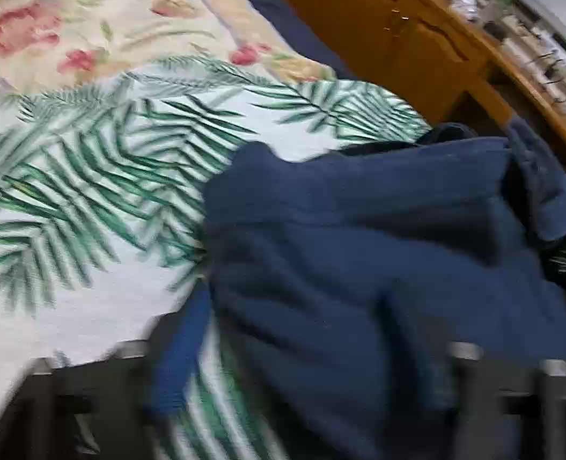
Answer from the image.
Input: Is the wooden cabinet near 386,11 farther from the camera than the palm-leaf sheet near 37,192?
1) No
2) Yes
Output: 2) Yes
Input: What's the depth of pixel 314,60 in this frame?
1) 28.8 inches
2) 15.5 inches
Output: 1) 28.8 inches
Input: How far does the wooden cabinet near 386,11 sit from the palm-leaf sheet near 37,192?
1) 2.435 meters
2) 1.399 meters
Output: 2) 1.399 meters
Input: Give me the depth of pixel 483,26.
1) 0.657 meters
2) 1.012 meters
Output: 2) 1.012 meters
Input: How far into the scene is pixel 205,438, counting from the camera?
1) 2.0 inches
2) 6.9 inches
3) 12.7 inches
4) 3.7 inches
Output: 4) 3.7 inches
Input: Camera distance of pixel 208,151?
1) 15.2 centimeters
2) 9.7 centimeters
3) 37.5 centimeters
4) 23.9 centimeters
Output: 1) 15.2 centimeters
